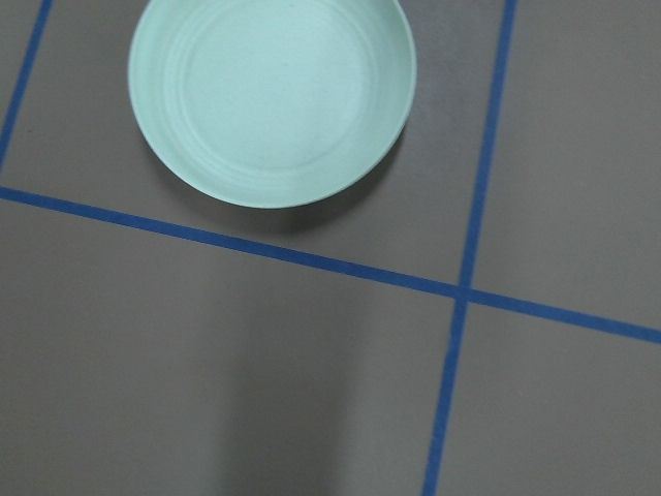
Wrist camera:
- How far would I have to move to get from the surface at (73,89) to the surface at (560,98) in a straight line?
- Best guess: 41.2 centimetres.
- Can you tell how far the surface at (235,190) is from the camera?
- 37.6 centimetres from the camera.
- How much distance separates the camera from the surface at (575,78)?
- Around 39.4 centimetres.
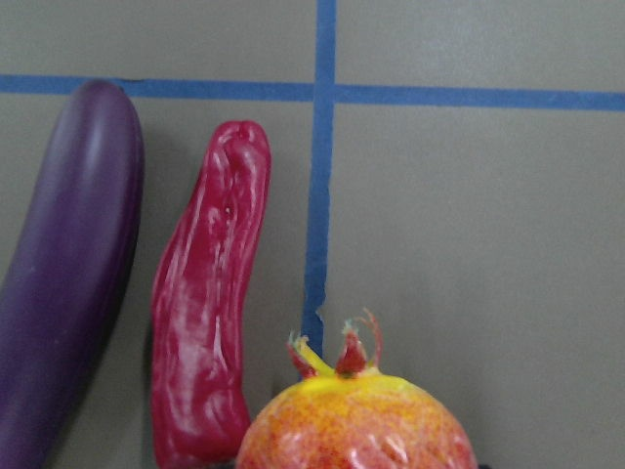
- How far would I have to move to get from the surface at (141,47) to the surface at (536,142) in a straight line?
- Best guess: 20.0 centimetres.
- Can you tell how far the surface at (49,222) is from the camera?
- 16.8 centimetres from the camera.
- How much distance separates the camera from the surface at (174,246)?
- Around 17.2 centimetres.
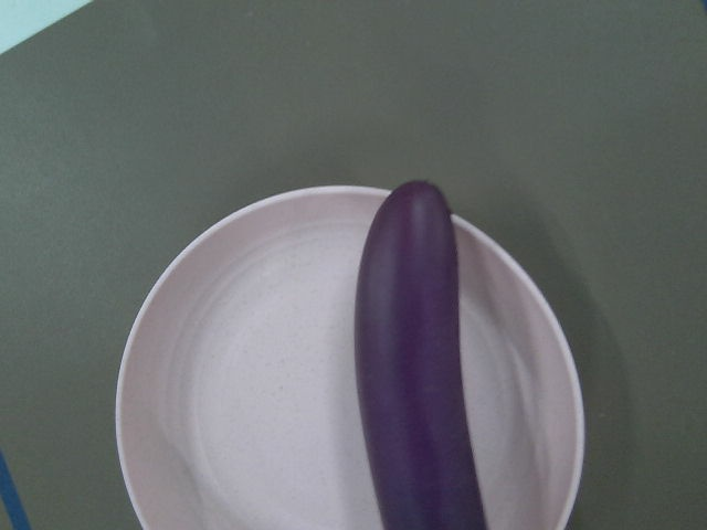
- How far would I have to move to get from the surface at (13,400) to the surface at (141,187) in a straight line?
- Best guess: 13.5 centimetres.
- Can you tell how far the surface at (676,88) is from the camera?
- 22.0 centimetres from the camera.
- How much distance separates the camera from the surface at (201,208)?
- Around 25.2 centimetres.
